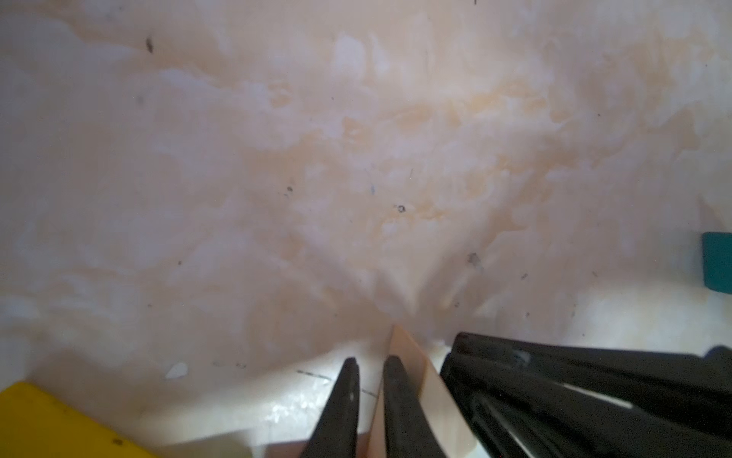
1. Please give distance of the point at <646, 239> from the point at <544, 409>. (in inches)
About 5.9 inches
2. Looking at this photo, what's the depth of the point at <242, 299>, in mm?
About 95 millimeters
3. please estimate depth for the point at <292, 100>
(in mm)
About 95 millimeters
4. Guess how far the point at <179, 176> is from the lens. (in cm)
About 8.6 centimeters
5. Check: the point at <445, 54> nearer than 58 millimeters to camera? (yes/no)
No
